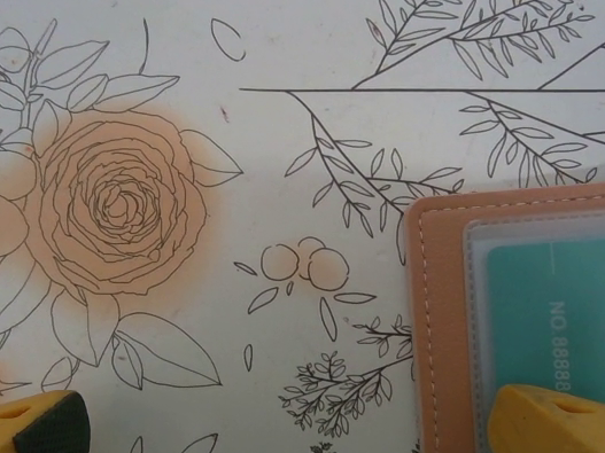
In terms of distance from the camera, does the point at 22,450 exceed the teal card located at 560,313?
a. No b. Yes
Answer:
a.
what depth is the point at 280,28 at
a. 40.3 centimeters b. 4.9 centimeters c. 10.0 centimeters d. 20.0 centimeters
Answer:
c.
From where this photo was taken, how far away is the point at 106,395?
a. 3.2 centimeters b. 5.6 centimeters c. 9.7 centimeters d. 16.8 centimeters
Answer:
c.
